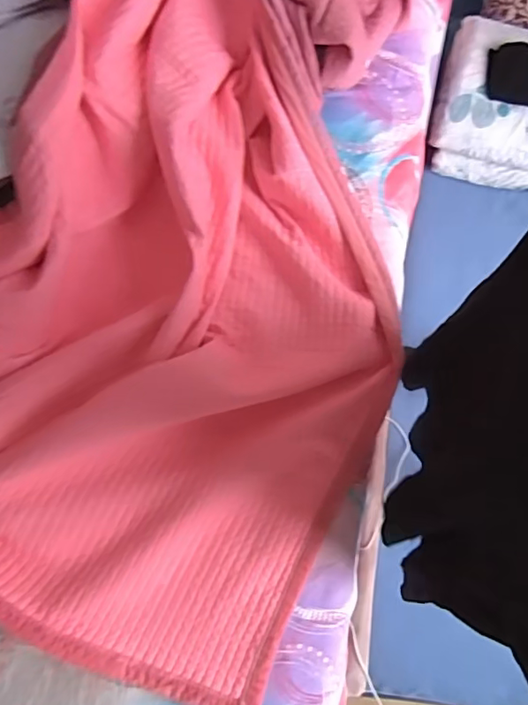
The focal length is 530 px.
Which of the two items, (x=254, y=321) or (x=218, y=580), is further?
(x=254, y=321)

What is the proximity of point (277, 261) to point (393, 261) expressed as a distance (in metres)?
0.26

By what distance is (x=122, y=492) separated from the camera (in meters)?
0.98

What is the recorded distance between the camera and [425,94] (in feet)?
3.86

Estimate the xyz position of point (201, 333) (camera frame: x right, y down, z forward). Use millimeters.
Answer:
(-105, -31, 1040)

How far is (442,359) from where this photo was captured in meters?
1.06

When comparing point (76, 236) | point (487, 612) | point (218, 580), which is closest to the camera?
point (487, 612)

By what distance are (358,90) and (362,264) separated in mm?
412

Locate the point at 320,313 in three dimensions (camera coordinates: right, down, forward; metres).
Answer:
(0.122, -0.072, 1.027)

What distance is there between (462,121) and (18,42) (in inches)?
41.50

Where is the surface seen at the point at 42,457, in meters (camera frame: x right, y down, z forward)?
(-0.364, 0.184, 0.976)

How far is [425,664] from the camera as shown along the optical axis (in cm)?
131.2

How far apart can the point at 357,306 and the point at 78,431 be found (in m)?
0.55

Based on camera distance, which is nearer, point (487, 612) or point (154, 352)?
point (487, 612)

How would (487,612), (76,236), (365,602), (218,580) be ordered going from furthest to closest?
(365,602) > (76,236) > (218,580) > (487,612)

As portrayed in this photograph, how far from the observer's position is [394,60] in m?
1.17

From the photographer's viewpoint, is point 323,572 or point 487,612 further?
point 323,572

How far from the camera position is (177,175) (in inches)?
38.62

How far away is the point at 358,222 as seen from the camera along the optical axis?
1.05 metres

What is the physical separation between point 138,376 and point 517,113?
4.027ft

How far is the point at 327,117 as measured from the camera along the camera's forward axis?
1.14 meters

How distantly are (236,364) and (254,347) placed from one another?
65 millimetres

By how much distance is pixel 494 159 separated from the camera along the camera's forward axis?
146.2 centimetres
